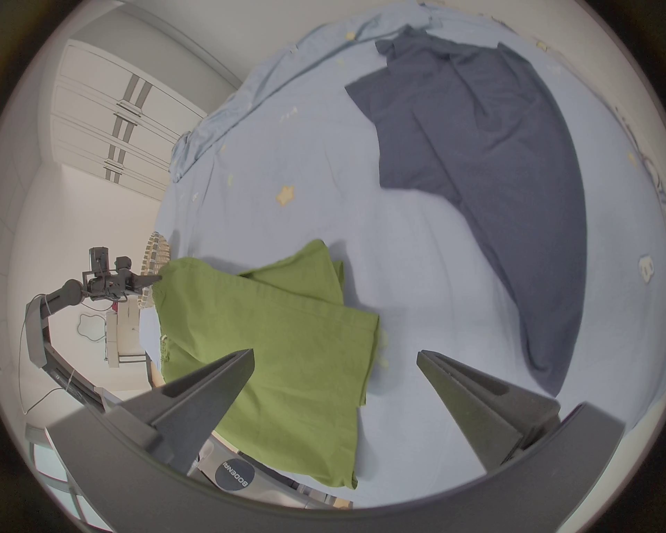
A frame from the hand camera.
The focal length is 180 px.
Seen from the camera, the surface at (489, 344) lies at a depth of 11.1 cm.
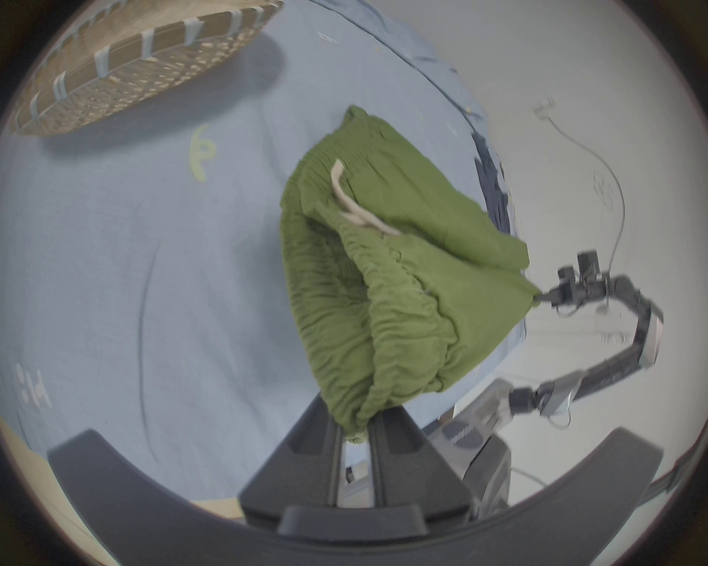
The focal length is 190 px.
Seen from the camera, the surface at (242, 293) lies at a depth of 11.5 cm.
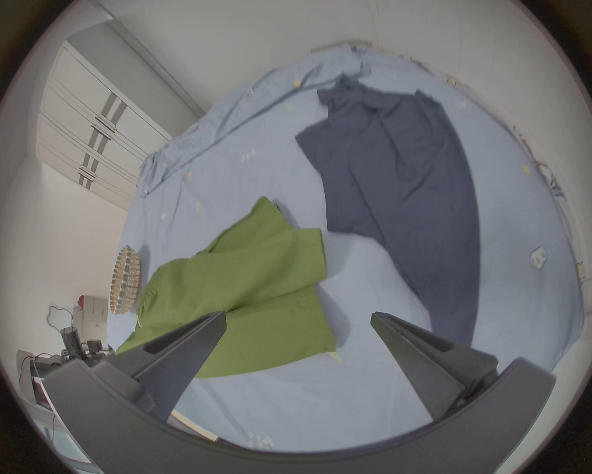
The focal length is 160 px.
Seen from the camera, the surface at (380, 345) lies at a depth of 15.9 cm.
